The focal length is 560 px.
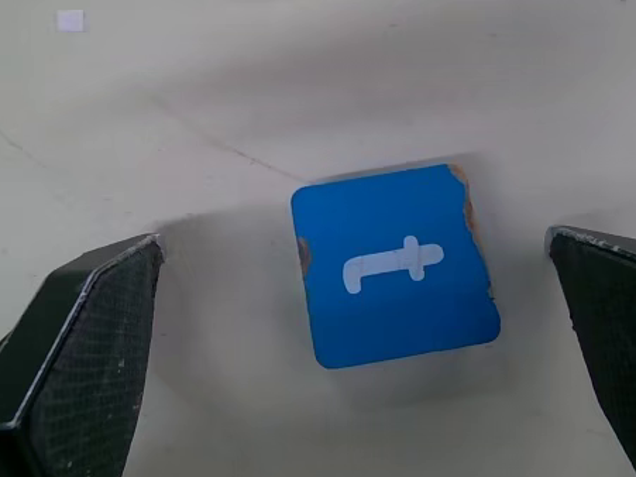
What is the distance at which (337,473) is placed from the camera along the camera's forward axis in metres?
0.100

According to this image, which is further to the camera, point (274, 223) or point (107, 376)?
point (274, 223)

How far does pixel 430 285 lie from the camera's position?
0.097m

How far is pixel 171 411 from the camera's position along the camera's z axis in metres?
0.100

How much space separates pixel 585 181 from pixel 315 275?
5.7 cm

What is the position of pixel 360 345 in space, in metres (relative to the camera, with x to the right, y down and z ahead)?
(0.007, 0.018, 0.096)

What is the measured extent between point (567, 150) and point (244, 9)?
0.071m

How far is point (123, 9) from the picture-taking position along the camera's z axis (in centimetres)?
11.2

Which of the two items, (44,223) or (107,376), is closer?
(107,376)

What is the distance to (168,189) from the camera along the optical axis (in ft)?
0.356

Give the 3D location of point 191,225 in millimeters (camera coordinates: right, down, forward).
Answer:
(-25, -3, 107)

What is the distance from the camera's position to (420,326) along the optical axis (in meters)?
0.096

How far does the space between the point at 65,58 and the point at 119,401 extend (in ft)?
0.237

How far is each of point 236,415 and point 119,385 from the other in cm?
2.8

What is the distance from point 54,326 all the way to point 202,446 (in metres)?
0.044

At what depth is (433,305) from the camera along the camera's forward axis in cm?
9.7

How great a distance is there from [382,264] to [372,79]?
3.9 centimetres

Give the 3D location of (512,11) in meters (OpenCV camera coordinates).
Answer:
(0.041, -0.047, 0.114)

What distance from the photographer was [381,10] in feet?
0.369

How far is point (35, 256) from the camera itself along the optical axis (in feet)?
0.349

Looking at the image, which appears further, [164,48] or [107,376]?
[164,48]
